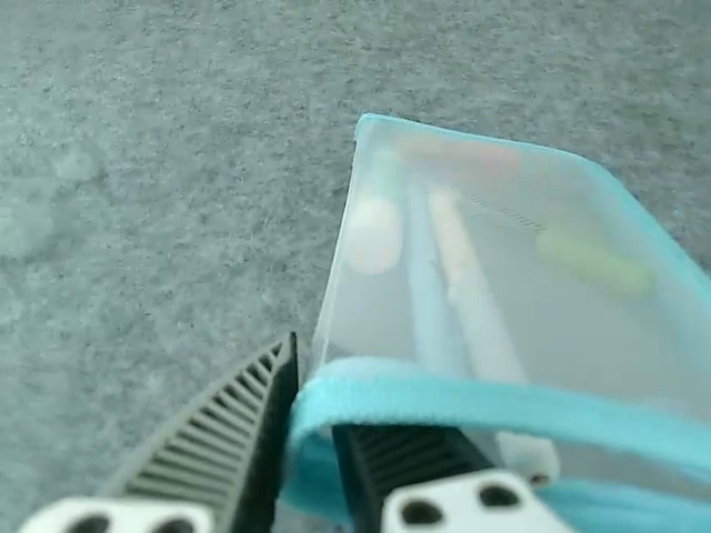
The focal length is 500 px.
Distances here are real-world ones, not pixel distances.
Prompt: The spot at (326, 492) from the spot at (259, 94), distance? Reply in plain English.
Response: ~217 mm

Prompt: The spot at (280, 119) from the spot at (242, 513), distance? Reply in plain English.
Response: ~221 mm

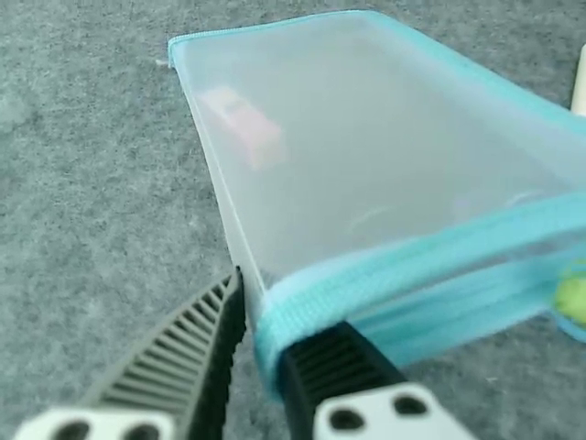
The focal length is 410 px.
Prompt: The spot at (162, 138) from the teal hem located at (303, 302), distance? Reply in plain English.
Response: ~148 mm

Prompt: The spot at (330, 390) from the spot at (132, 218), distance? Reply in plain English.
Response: ~146 mm

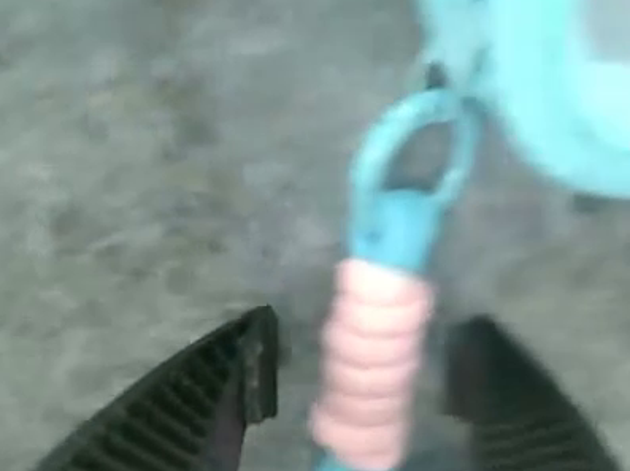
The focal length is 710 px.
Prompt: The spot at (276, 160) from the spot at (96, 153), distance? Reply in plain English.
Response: ~27 mm

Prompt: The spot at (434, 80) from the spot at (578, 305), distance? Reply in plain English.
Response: ~44 mm

